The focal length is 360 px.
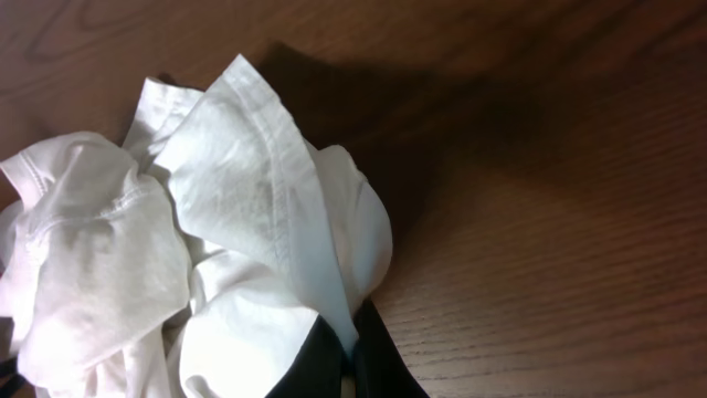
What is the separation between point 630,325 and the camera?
0.181 m

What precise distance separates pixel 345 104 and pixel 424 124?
5.9 centimetres

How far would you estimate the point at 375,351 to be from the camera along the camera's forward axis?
66 millimetres

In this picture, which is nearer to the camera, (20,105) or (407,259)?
(407,259)

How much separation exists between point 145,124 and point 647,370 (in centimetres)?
39.1

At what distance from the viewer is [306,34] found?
0.270m

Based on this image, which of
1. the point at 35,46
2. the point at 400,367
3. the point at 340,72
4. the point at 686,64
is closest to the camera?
the point at 400,367

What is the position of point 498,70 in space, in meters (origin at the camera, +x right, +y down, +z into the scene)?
(0.090, -0.077, 0.216)

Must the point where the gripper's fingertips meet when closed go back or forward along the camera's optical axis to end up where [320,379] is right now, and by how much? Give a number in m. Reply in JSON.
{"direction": "back", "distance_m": 0.037}

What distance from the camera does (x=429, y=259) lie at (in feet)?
0.728

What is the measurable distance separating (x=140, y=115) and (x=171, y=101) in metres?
0.037

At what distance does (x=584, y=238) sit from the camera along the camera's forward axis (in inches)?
7.55

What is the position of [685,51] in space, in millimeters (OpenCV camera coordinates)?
(172, -75, 182)

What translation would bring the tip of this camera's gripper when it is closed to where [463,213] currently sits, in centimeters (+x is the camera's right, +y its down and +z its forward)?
(6.9, -2.5, 12.2)

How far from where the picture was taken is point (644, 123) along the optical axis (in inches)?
7.33

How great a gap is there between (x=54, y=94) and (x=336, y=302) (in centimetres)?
45.6

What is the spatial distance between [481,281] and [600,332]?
0.206 feet

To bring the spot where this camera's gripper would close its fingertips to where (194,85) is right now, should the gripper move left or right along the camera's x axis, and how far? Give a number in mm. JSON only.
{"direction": "left", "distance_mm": 134}

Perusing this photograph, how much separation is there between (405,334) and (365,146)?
12.4cm

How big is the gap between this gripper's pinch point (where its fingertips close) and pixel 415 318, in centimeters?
14.0

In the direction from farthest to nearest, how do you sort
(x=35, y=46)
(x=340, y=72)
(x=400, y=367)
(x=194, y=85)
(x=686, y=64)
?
(x=35, y=46)
(x=194, y=85)
(x=340, y=72)
(x=686, y=64)
(x=400, y=367)

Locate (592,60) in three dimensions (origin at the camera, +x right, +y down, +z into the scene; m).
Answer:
(0.135, -0.076, 0.198)

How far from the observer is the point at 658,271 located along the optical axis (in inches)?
7.03

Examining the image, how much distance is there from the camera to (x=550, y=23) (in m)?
0.207

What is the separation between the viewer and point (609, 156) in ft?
0.627

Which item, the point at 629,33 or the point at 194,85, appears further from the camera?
the point at 194,85

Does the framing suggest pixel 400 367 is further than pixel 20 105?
No
